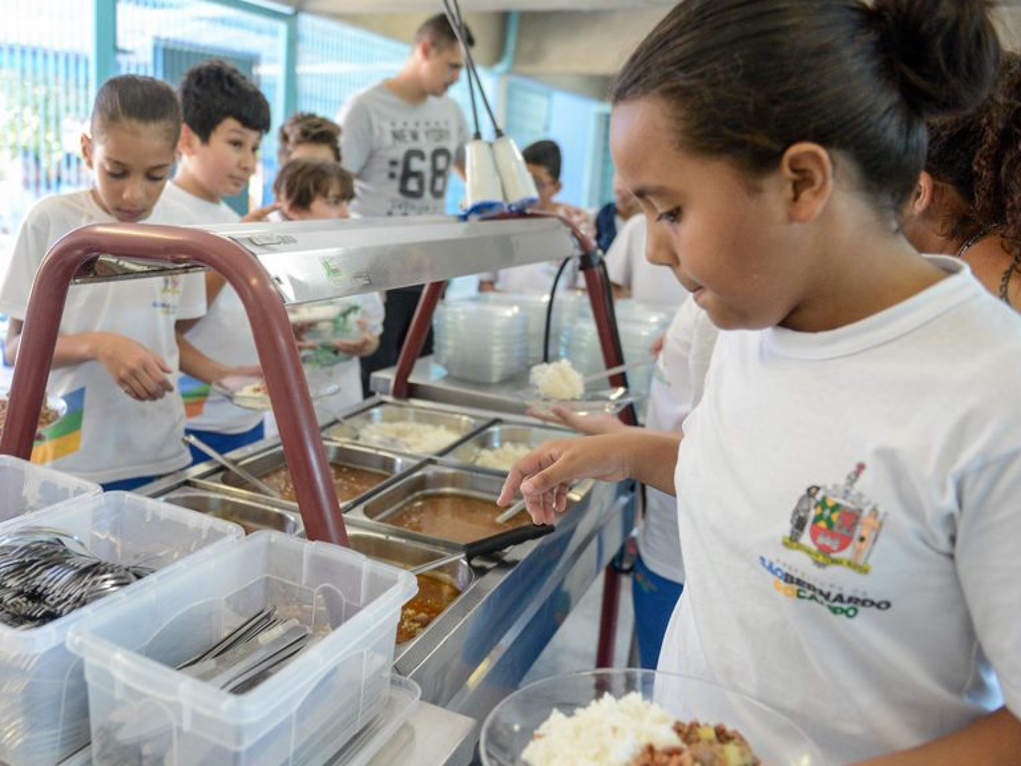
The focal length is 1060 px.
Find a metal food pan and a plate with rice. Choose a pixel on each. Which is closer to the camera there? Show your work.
Metal food pan: at (334, 458), depth ≈ 177.4 cm
Plate with rice: at (637, 724), depth ≈ 79.5 cm
Depths: 79.5 < 177.4
Closer: plate with rice
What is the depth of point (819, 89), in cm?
77.4
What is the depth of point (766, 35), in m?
0.782
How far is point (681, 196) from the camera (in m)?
0.818
